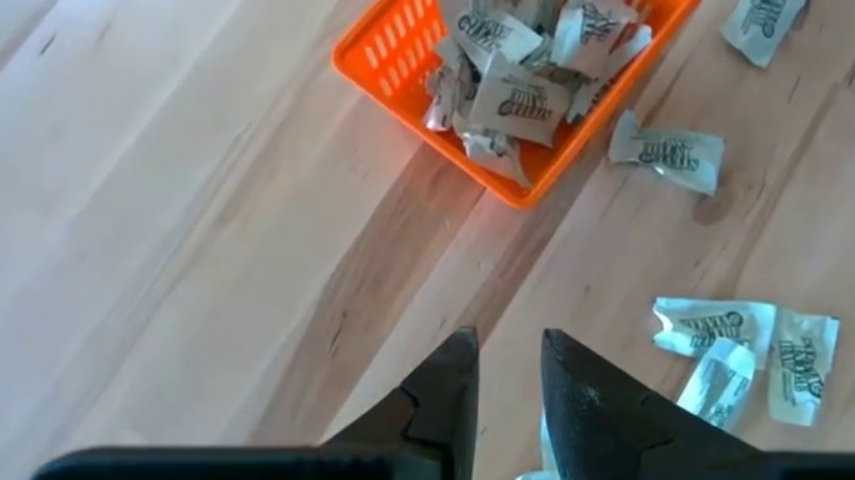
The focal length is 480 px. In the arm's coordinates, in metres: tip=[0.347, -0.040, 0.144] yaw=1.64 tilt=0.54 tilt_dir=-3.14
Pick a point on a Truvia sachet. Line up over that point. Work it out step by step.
Truvia sachet: at (680, 153)
Spot straight below the gripper: (481, 360)
Error right in the image: about 0.110 m
Error up in the image: about 0.112 m
Image right, in the arm's axes = (cos(yaw), sin(yaw)) = (cos(1.64), sin(1.64)) = (-0.069, 0.998)
Image up, in the arm's axes = (-sin(yaw), cos(yaw)) = (-0.998, -0.069)
Move = error right * image right + error up * image up = 0.110 * (-0.069, 0.998) + 0.112 * (-0.998, -0.069) = (-0.119, 0.102) m
Goal = tip + move = (0.347, -0.040) + (-0.119, 0.102) = (0.228, 0.062) m
Distance to move = sqrt((-0.119)^2 + 0.102^2) = 0.157 m
Lined up to begin with (within 0.02 m)? 0.157 >= 0.02, so no
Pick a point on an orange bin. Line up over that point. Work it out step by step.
Orange bin: at (384, 57)
Spot straight below the gripper: (481, 360)
Error right in the image: about -0.049 m
Error up in the image: about 0.148 m
Image right, in the arm's axes = (cos(yaw), sin(yaw)) = (cos(1.64), sin(1.64)) = (-0.069, 0.998)
Image up, in the arm's axes = (-sin(yaw), cos(yaw)) = (-0.998, -0.069)
Move = error right * image right + error up * image up = -0.049 * (-0.069, 0.998) + 0.148 * (-0.998, -0.069) = (-0.144, -0.059) m
Goal = tip + move = (0.347, -0.040) + (-0.144, -0.059) = (0.203, -0.099) m
Distance to move = sqrt((-0.144)^2 + (-0.059)^2) = 0.156 m
Lined up to begin with (within 0.02 m)? 0.156 >= 0.02, so no
